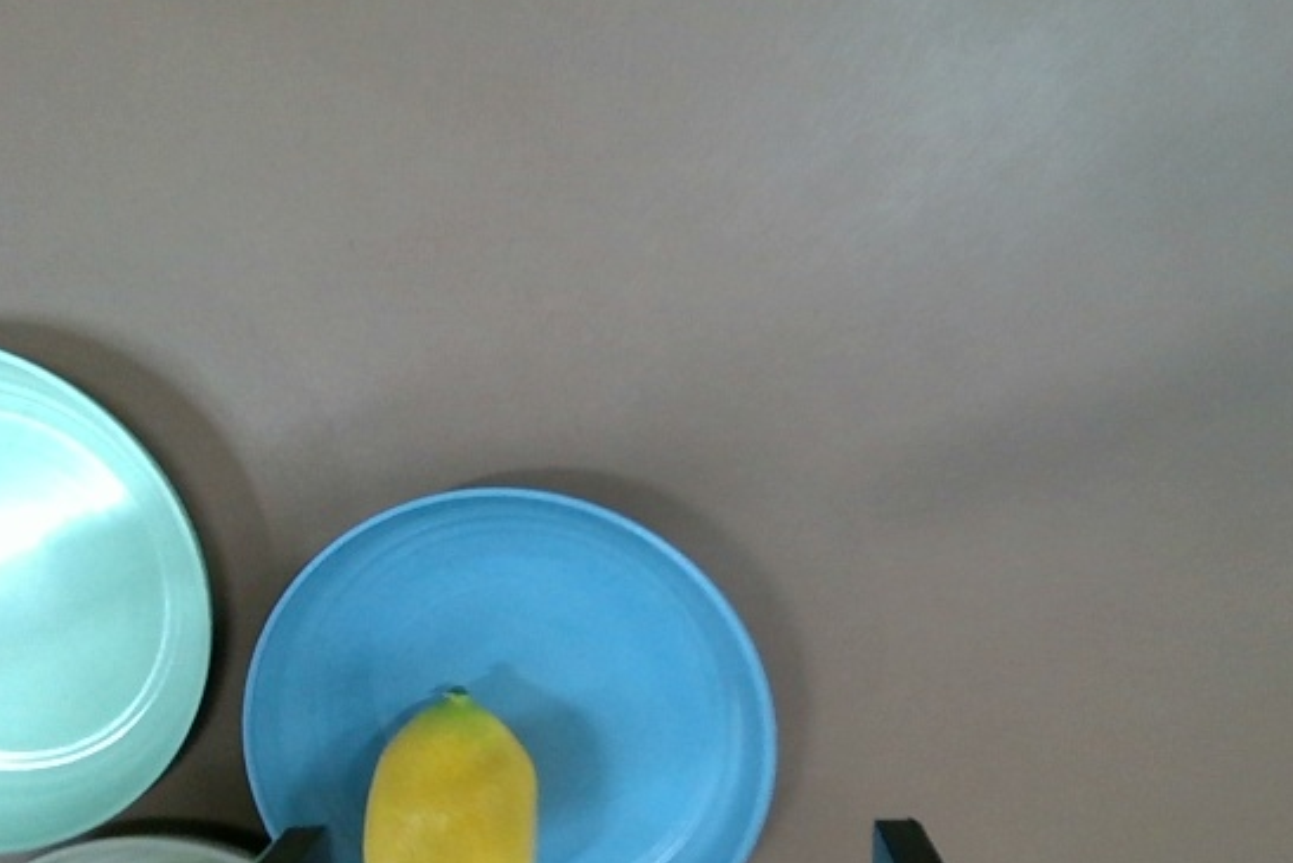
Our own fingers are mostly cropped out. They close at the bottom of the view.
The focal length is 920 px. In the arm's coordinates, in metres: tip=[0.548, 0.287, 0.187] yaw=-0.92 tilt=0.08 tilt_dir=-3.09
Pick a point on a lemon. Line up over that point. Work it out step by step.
Lemon: at (450, 828)
Where the gripper would land: (653, 581)
Error right in the picture ≈ -0.064 m
Error up in the picture ≈ -0.068 m
Picture right, in the arm's axes = (cos(yaw), sin(yaw)) = (cos(-0.92), sin(-0.92)) = (0.606, -0.796)
Picture up, in the arm's axes = (-sin(yaw), cos(yaw)) = (0.796, 0.606)
Move = error right × picture right + error up × picture up = -0.064 × (0.606, -0.796) + (-0.068) × (0.796, 0.606) = (-0.093, 0.010) m
Target = tip + move = (0.548, 0.287) + (-0.093, 0.010) = (0.455, 0.297) m
Length of the move = √((-0.093)² + 0.010²) = 0.094 m
Lined up before moving (within 0.02 m)? 0.094 ≥ 0.02, so no
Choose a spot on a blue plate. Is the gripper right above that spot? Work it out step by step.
Blue plate: at (533, 599)
Where the gripper would land: (653, 581)
Error right in the picture ≈ -0.045 m
Error up in the picture ≈ -0.008 m
Picture right, in the arm's axes = (cos(yaw), sin(yaw)) = (cos(-0.92), sin(-0.92)) = (0.606, -0.796)
Picture up, in the arm's axes = (-sin(yaw), cos(yaw)) = (0.796, 0.606)
Move = error right × picture right + error up × picture up = -0.045 × (0.606, -0.796) + (-0.008) × (0.796, 0.606) = (-0.034, 0.031) m
Target = tip + move = (0.548, 0.287) + (-0.034, 0.031) = (0.514, 0.318) m
Length of the move = √((-0.034)² + 0.031²) = 0.046 m
Lined up (within 0.02 m)? 0.046 ≥ 0.02, so no
